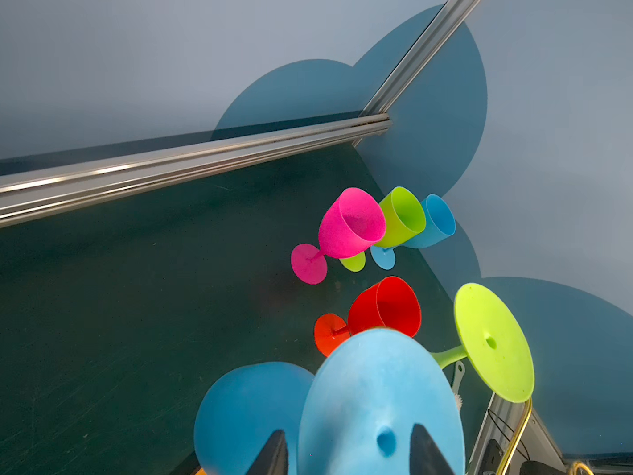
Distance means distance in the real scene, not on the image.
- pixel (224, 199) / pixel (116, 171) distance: 163 millimetres
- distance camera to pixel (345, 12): 442 millimetres
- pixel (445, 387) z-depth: 110 millimetres
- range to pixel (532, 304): 656 millimetres
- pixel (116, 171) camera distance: 369 millimetres
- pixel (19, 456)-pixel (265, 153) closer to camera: Pixel (19, 456)
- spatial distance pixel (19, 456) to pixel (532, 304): 870 millimetres
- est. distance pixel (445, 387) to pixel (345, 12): 475 millimetres
